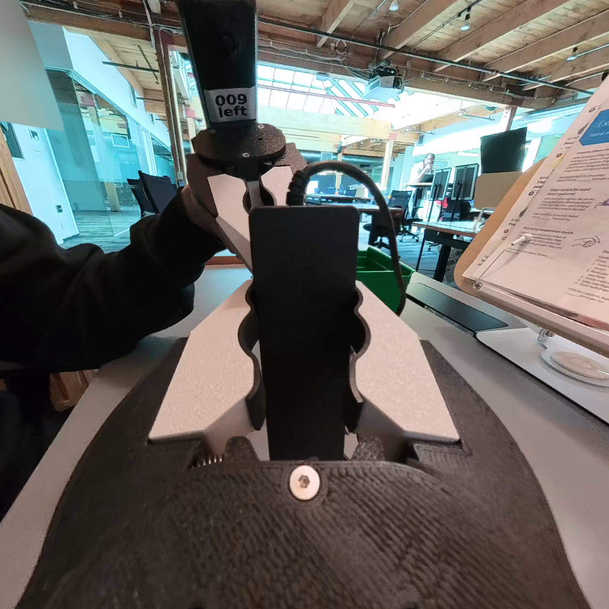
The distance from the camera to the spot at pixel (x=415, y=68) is four hundred ninety centimetres.
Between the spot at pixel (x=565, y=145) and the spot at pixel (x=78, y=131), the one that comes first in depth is the spot at pixel (x=565, y=145).
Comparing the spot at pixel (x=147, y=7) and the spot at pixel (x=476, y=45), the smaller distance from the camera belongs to the spot at pixel (x=147, y=7).
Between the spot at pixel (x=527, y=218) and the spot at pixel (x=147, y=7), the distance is five hundred fifty-nine centimetres.
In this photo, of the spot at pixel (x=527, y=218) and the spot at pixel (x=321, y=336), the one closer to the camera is the spot at pixel (x=321, y=336).
